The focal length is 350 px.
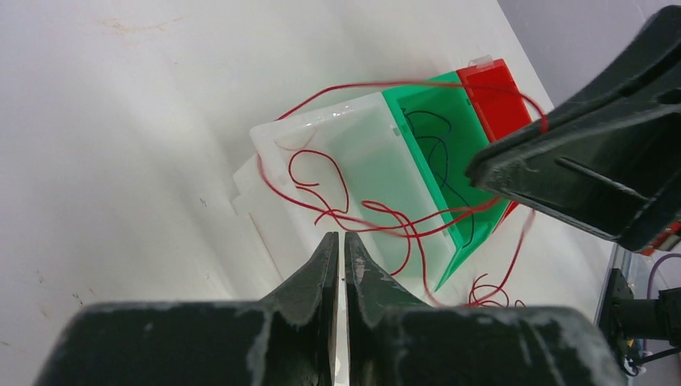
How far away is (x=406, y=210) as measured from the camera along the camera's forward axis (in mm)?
289

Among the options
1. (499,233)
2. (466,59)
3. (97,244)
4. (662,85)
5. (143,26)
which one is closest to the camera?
(662,85)

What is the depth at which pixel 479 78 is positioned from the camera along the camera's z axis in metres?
0.41

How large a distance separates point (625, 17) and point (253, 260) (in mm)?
779

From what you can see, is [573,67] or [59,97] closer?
[59,97]

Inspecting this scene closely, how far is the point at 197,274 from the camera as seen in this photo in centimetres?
23.8

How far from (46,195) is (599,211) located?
0.30 meters

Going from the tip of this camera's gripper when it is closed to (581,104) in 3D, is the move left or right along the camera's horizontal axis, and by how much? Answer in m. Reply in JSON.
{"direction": "right", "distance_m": 0.105}

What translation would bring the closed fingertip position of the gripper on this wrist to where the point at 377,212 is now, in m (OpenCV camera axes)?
(0.031, -0.002, 0.167)

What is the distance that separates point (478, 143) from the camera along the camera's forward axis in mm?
354

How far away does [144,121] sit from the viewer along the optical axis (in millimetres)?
243

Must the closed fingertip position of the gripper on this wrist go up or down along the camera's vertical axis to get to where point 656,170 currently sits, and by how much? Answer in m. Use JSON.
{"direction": "up", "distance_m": 0.029}

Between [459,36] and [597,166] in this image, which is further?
[459,36]

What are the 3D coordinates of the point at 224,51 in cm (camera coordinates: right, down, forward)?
(-10.3, -12.1, 29.3)

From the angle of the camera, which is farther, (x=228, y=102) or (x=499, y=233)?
(x=499, y=233)

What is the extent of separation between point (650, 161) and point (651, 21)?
0.220ft

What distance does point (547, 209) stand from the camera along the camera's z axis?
155mm

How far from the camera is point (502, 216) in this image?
0.37 metres

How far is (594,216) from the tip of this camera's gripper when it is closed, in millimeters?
119

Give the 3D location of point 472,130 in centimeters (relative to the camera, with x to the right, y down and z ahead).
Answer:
(12.9, -6.5, 35.4)

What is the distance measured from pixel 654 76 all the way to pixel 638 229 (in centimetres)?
6.7

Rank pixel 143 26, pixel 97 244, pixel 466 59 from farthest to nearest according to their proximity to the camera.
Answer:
pixel 466 59, pixel 143 26, pixel 97 244

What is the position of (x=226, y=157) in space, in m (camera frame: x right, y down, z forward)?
(-0.094, -0.029, 0.270)

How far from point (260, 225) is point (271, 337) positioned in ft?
0.77

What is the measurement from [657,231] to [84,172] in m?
0.31

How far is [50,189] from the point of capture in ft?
0.67

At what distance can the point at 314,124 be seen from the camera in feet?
0.77
